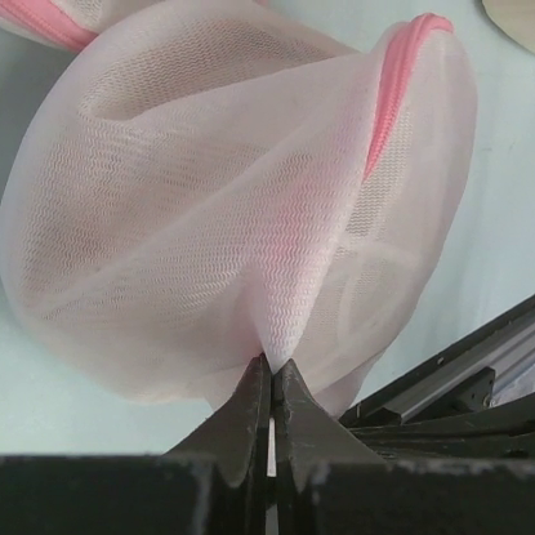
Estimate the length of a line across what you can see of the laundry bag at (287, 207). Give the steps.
True size ≈ 15.3 cm
Edges: (6, 188), (451, 219)
Size in pixels = sqrt((451 - 6)^2 + (219 - 188)^2) = 446 px
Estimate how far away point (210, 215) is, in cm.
13.6
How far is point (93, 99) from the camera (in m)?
0.142
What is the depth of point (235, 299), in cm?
13.6
